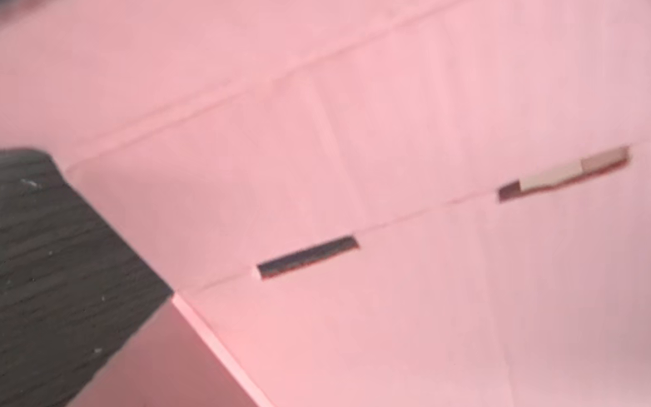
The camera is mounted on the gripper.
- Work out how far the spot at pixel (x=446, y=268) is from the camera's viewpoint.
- 12.1 cm
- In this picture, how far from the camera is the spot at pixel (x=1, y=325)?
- 13.1 cm
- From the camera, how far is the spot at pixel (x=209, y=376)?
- 10.8 cm
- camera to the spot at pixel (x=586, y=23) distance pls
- 8.4 cm
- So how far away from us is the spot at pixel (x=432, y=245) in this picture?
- 11.5 cm
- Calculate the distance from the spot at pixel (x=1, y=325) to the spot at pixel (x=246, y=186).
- 8.5 cm
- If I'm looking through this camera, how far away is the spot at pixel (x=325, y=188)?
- 9.8 cm
